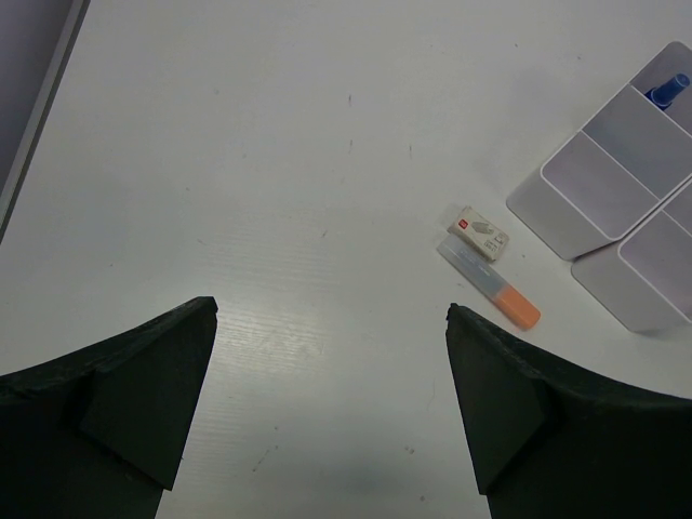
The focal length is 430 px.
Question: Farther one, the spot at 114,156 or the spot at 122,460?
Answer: The spot at 114,156.

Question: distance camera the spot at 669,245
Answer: Roughly 37.7 cm.

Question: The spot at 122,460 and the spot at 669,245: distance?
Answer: Roughly 44.8 cm.

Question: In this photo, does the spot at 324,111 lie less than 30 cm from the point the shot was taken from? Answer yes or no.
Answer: No.

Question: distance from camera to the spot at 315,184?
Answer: Roughly 43.0 cm.

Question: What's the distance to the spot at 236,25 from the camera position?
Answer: Roughly 47.1 cm.

